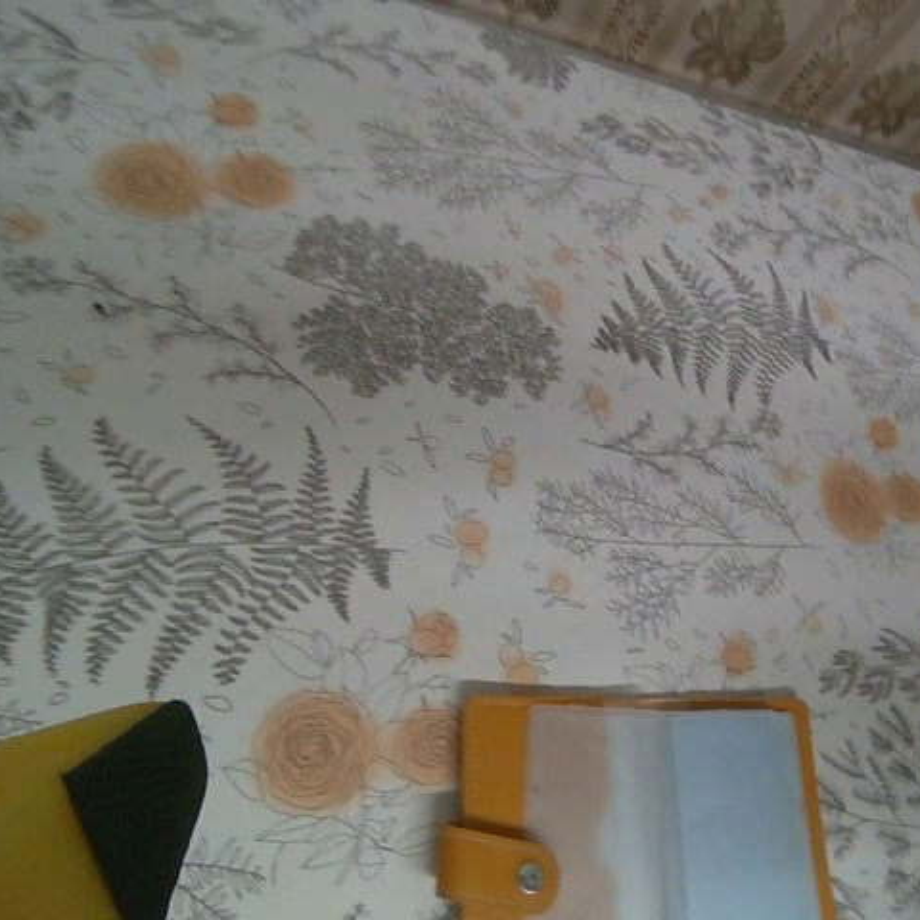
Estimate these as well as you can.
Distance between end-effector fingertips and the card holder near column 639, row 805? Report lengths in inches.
About 8.4 in from the card holder near column 639, row 805.

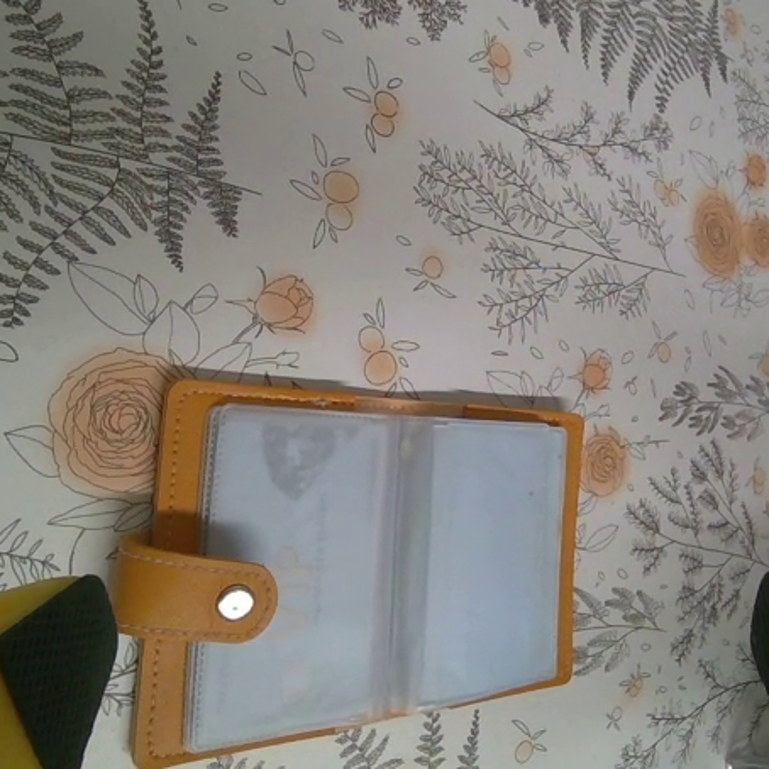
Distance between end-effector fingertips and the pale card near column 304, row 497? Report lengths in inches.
About 4.2 in from the pale card near column 304, row 497.

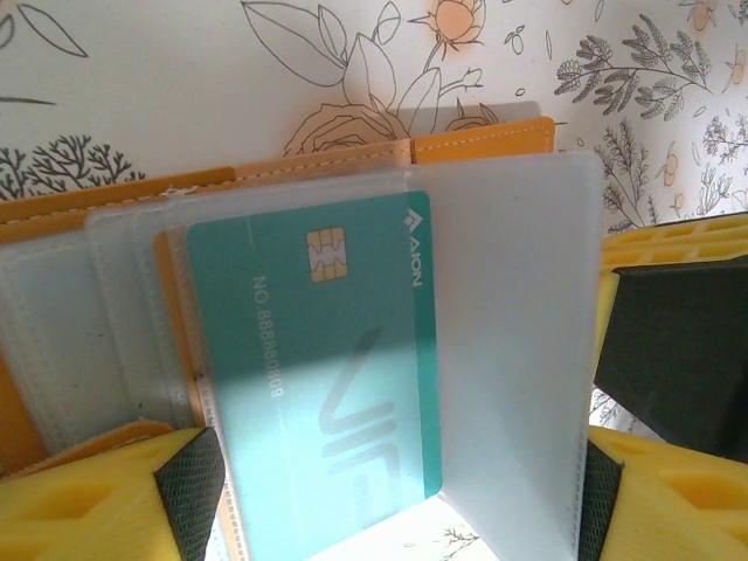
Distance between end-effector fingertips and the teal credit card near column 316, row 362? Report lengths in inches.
About 0.9 in from the teal credit card near column 316, row 362.

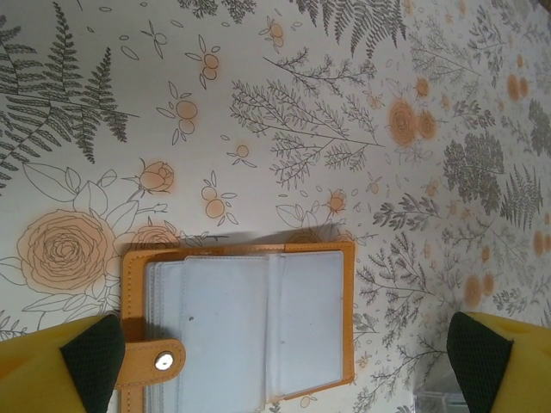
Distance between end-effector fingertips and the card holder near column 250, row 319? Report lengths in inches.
About 4.5 in from the card holder near column 250, row 319.

